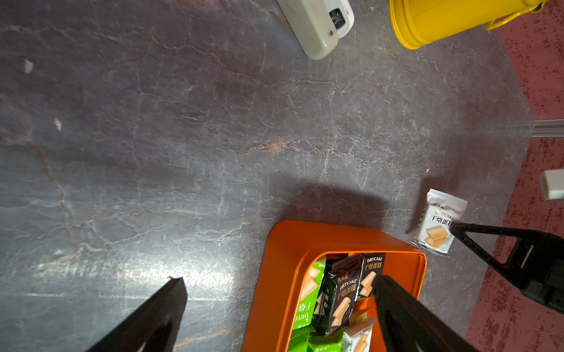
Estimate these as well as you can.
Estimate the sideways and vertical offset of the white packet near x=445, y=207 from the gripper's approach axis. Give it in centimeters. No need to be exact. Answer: Move the gripper 25 centimeters right and 9 centimeters down.
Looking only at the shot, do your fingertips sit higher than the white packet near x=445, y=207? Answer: No.
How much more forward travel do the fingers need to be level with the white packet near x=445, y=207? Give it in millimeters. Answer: Around 184 millimeters to go.
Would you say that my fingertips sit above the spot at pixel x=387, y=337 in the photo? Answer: Yes.
